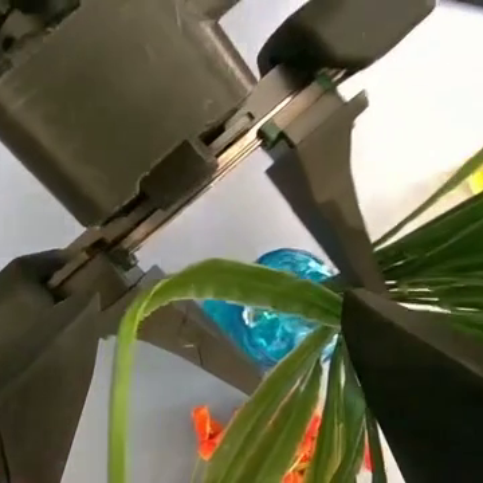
fingertip-to-blue vase distance (m) = 0.125
